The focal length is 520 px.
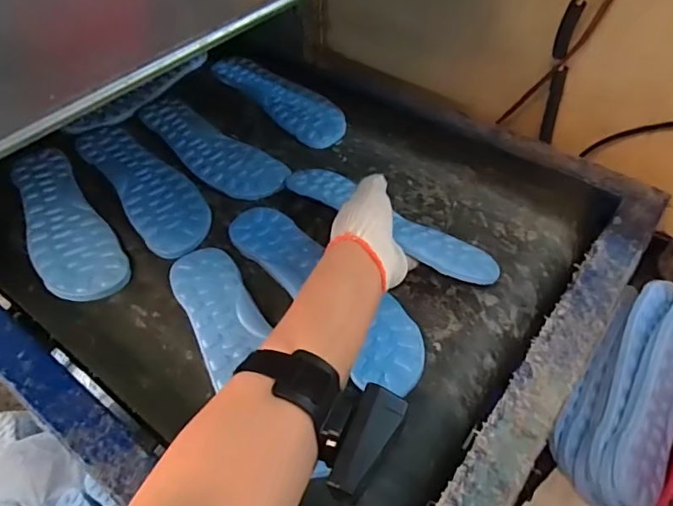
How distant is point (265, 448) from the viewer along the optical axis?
285mm

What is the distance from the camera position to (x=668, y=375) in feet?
1.547

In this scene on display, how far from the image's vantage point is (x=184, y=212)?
589 millimetres

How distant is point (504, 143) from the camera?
66.9cm

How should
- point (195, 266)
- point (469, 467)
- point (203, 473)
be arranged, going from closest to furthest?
point (203, 473) → point (469, 467) → point (195, 266)

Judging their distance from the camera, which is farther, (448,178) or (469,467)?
(448,178)

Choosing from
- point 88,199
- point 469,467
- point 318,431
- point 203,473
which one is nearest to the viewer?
point 203,473

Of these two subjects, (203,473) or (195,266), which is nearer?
(203,473)

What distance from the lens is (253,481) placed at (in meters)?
0.274

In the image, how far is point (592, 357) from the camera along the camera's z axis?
20.91 inches

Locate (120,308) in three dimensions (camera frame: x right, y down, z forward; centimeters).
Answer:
(-21.0, 5.4, 50.7)

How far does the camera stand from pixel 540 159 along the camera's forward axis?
64.4 cm

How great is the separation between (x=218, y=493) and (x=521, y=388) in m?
0.281

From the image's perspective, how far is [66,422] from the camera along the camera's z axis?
422 mm

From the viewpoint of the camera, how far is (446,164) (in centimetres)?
64.8

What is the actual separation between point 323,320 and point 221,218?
28.0 cm

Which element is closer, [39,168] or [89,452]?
[89,452]

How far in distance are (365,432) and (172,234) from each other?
1.109ft

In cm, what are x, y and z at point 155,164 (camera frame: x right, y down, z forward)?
(-22.5, -10.9, 64.5)

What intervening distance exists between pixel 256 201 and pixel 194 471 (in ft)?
1.234

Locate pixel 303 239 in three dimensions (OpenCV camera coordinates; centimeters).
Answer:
(-3.5, -1.4, 55.3)

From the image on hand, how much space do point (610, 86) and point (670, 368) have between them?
0.308 m

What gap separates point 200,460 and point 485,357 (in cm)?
29.3
